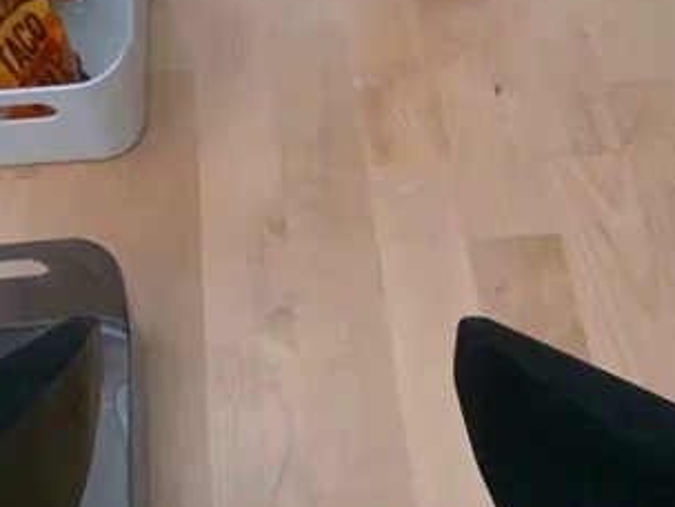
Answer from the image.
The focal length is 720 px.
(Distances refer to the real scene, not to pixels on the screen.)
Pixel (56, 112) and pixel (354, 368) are two hundred millimetres apart.
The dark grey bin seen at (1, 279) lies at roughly three hundred fifteen millimetres from the camera.
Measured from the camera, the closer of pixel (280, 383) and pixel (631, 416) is pixel (631, 416).
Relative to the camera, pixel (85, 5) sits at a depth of four hundred forty-three millimetres.
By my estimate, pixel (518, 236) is three hundred ninety-seven millimetres from the camera.
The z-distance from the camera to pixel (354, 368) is three hundred sixty-four millimetres.
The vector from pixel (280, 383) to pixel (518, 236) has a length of one hundred forty-seven millimetres.
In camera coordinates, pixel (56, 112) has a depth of three hundred fifty-four millimetres.
